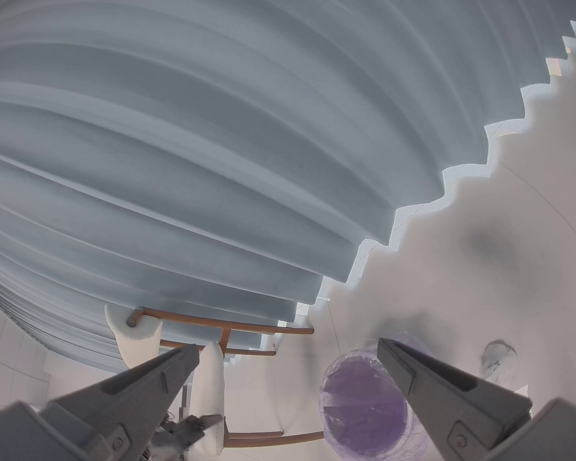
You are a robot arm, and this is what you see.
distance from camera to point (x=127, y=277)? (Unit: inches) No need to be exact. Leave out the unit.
22
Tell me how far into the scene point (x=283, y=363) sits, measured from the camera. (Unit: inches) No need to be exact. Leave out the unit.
34
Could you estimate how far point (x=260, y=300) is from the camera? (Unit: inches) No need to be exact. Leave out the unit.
32
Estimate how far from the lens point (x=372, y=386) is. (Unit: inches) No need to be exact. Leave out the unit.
14
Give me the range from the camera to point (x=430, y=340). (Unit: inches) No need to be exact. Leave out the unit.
16
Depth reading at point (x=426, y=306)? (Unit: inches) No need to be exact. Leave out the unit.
18
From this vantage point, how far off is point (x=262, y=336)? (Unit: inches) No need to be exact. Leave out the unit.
43
